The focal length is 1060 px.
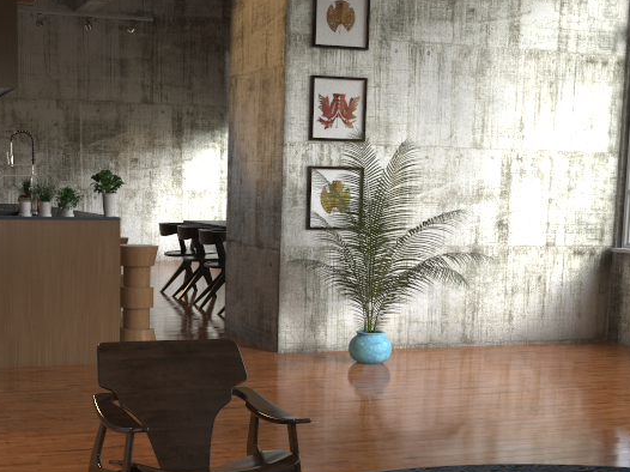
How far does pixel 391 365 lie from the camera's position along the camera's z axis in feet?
30.7

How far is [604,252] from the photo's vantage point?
1128 centimetres

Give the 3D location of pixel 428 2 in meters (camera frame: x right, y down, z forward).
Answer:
(1.04, -2.16, 10.28)

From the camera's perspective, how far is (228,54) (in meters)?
21.2

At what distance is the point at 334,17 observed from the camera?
9.87m

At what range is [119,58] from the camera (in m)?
20.3

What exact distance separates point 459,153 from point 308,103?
5.41ft

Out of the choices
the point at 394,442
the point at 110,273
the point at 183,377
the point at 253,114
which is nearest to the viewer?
the point at 183,377

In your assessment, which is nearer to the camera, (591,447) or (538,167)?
(591,447)

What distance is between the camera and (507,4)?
10.6m

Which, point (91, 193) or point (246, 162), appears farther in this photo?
point (91, 193)

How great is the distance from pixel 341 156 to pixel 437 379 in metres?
2.39

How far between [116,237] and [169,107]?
12.2m

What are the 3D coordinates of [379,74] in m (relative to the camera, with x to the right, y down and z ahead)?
(0.58, -1.48, 10.12)

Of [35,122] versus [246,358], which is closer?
[246,358]

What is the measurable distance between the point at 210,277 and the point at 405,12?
17.9ft

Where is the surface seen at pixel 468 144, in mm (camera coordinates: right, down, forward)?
(1471, -872, 10550)

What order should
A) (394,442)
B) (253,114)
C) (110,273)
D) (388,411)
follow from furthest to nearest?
(253,114) > (110,273) > (388,411) > (394,442)

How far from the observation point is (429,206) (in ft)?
34.2

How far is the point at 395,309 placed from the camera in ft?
33.9

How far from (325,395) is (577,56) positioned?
4.94 metres

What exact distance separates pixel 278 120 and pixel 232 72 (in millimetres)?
1373

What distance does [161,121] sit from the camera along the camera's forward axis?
20729 mm
